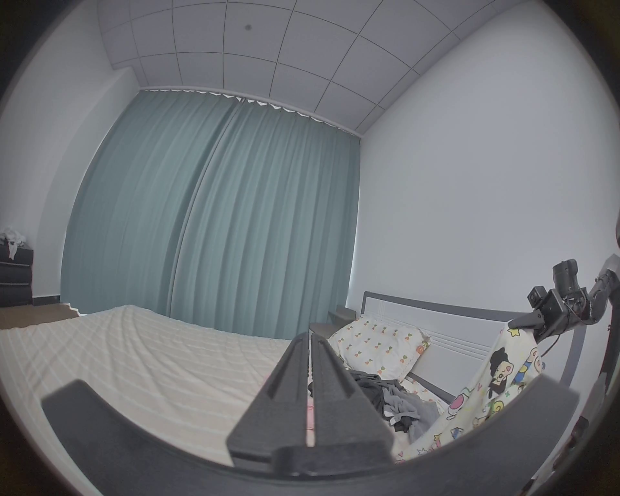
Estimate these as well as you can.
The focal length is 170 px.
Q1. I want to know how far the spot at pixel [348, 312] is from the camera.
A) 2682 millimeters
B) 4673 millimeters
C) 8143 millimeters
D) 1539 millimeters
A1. D

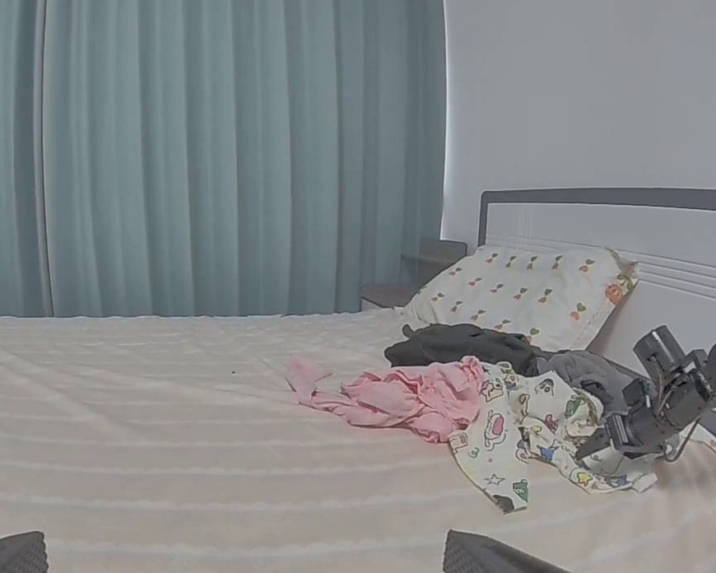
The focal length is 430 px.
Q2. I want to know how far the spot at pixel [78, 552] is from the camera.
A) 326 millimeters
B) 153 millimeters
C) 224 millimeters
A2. A

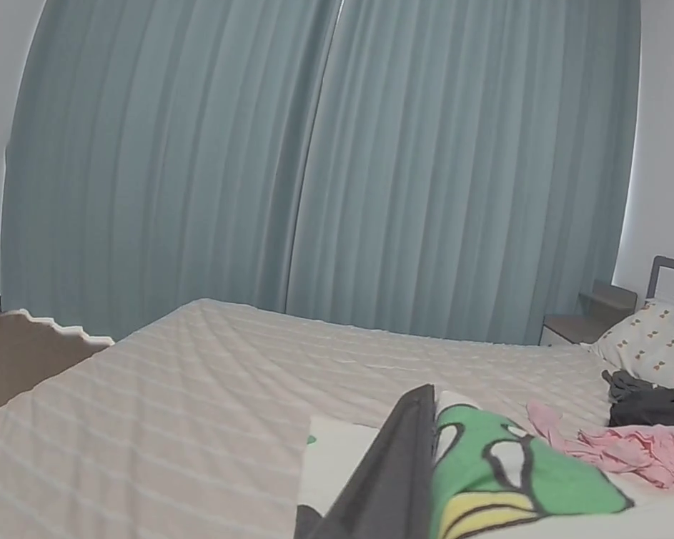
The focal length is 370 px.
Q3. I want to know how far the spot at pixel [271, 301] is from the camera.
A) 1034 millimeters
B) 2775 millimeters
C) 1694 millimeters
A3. C

